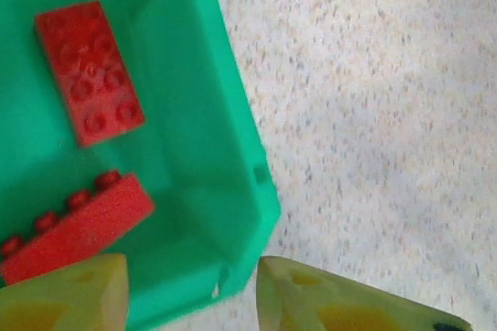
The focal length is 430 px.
required jaw opening for the red lego near (77, 39) = 0.031 metres.
depth at the red lego near (77, 39) = 0.196 metres.
the red lego near (77, 39) length estimate = 0.063 metres.
